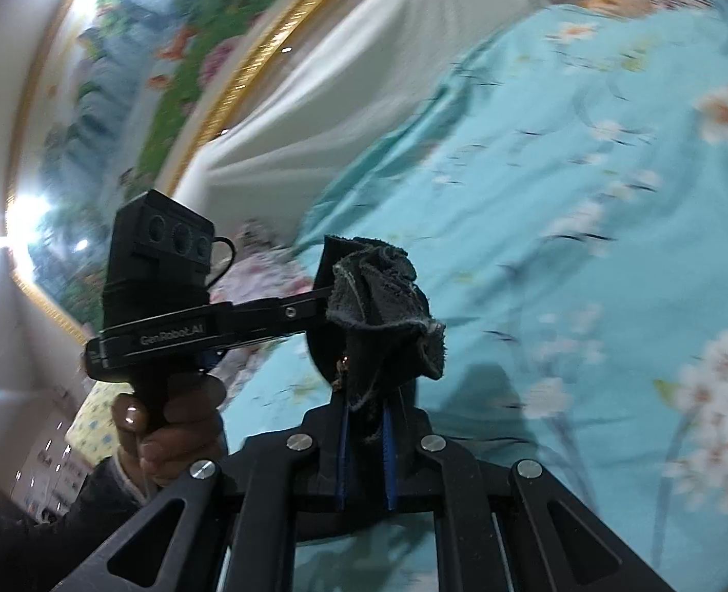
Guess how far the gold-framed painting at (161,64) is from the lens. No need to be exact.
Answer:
0.58 metres.
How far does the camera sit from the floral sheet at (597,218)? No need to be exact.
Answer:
0.14 metres.
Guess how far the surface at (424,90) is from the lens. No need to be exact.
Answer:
0.53 metres.
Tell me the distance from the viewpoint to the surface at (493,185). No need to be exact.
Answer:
0.29 metres.
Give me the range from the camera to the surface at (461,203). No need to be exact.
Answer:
0.33 metres.
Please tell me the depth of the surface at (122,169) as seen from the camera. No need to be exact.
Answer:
0.77 metres.
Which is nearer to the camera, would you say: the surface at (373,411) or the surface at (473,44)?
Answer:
The surface at (373,411).
